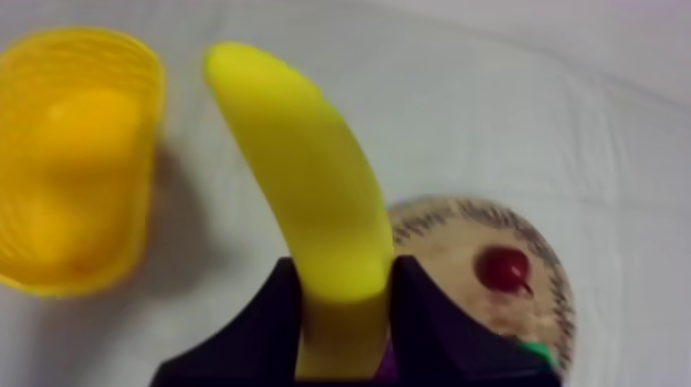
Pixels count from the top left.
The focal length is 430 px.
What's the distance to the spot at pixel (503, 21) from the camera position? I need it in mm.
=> About 499mm from the camera.
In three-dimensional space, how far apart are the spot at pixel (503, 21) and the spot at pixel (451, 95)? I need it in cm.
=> About 12.9cm.
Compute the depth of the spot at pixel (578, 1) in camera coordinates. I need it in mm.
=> Looks like 437mm.
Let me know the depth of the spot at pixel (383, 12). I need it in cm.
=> Depth: 50.4cm.
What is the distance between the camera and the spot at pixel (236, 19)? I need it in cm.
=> It's roughly 46.5cm from the lens.
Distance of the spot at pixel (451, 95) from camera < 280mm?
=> no
